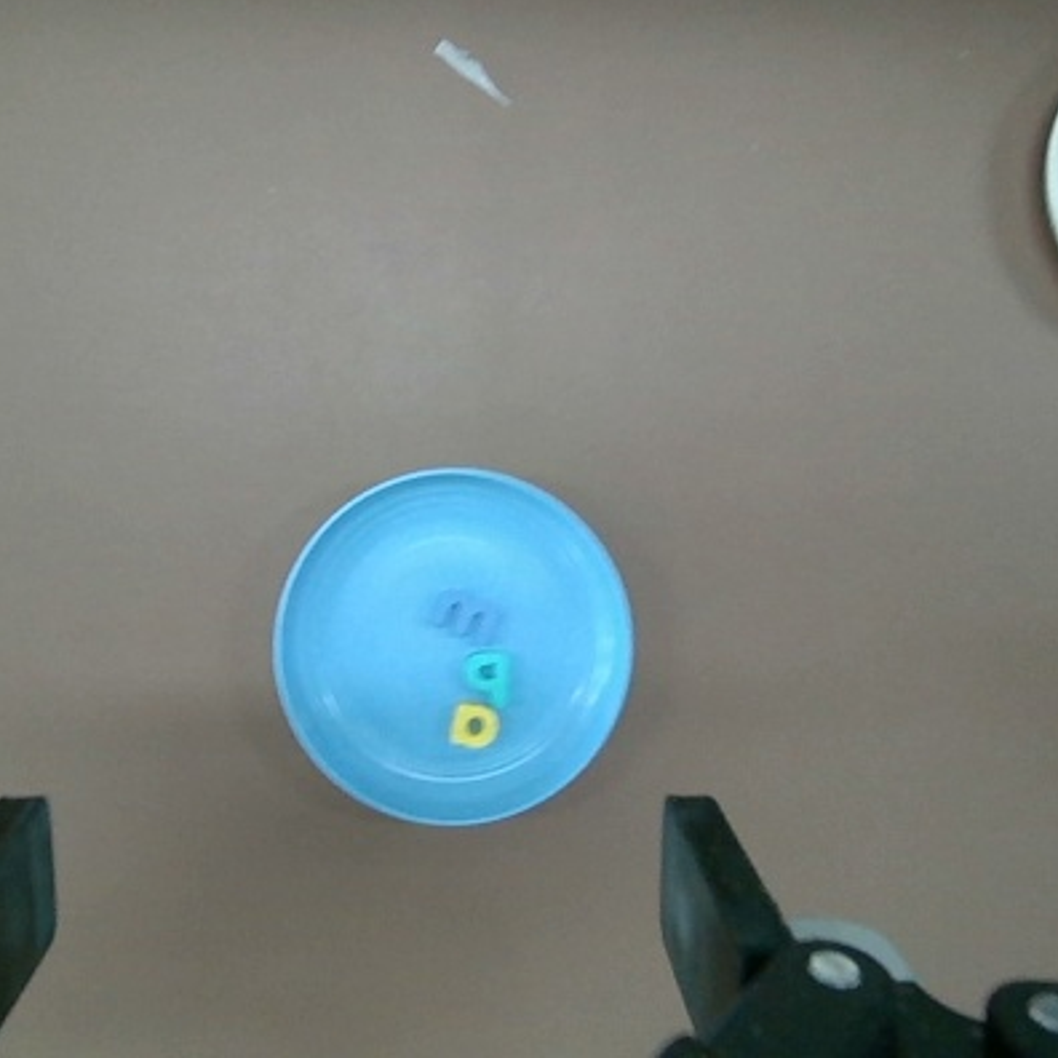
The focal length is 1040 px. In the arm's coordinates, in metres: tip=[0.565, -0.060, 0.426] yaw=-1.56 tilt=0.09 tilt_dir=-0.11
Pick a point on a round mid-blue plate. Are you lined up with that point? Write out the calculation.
Round mid-blue plate: at (351, 698)
Going straight down, the gripper lands at: (401, 538)
Gap right in the image: about -0.030 m
Gap up in the image: about -0.090 m
Image right, in the arm's axes = (cos(yaw), sin(yaw)) = (cos(-1.56), sin(-1.56)) = (0.011, -1.000)
Image up, in the arm's axes = (-sin(yaw), cos(yaw)) = (1.000, 0.011)
Move = gap right * image right + gap up * image up = -0.030 * (0.011, -1.000) + (-0.090) * (1.000, 0.011) = (-0.090, 0.029) m
Target = tip + move = (0.565, -0.060) + (-0.090, 0.029) = (0.475, -0.031) m
Length of the move = sqrt((-0.090)^2 + 0.029^2) = 0.095 m
Lined up (within 0.02 m)? 0.095 >= 0.02, so no
